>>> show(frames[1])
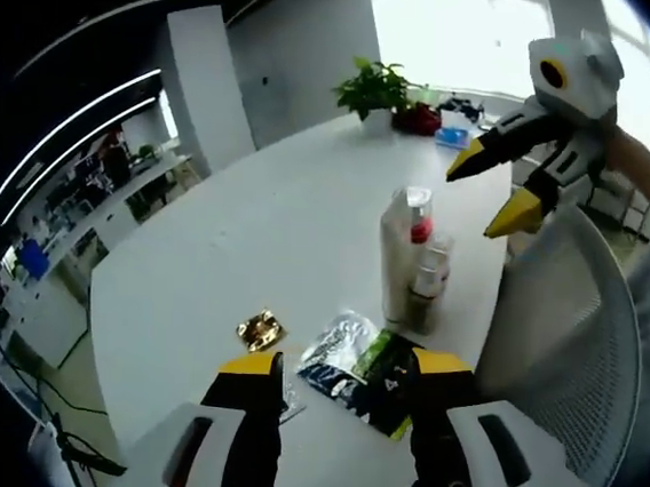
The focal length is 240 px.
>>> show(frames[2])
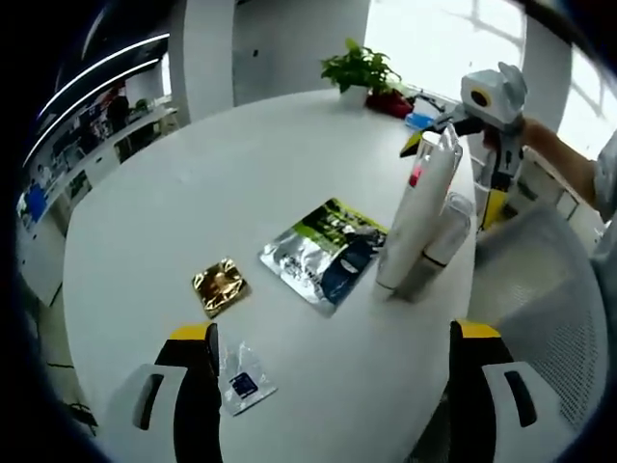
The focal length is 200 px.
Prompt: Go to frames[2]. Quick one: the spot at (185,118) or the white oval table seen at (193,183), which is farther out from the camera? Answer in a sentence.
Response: My answer is the spot at (185,118).

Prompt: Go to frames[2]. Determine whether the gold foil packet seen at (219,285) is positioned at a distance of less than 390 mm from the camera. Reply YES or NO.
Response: YES

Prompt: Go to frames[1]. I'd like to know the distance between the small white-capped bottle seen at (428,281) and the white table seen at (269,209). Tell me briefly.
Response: ~491 mm

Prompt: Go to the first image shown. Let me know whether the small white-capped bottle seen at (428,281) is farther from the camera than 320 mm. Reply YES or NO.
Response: NO

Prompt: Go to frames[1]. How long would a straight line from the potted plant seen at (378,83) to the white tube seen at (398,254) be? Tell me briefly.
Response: Looks like 969 mm.

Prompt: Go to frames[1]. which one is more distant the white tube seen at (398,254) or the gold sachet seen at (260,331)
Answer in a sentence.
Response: I think the gold sachet.

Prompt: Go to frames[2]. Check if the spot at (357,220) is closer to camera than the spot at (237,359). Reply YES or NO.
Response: NO

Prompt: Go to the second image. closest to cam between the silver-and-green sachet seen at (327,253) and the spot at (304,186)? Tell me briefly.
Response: The silver-and-green sachet seen at (327,253), it seems.

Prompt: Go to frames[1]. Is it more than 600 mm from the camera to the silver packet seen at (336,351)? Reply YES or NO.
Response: NO

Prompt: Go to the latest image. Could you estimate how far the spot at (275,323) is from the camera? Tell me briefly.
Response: 194 mm from the camera.

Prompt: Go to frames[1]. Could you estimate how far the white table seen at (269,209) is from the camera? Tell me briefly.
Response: Depth: 623 mm.

